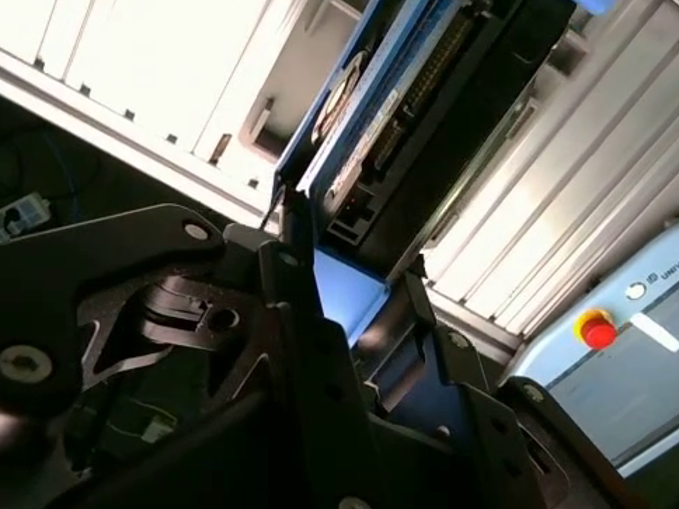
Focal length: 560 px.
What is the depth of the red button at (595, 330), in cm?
50.9
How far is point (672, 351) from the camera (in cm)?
54.6
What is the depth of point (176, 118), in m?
0.47
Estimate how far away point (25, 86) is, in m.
0.46
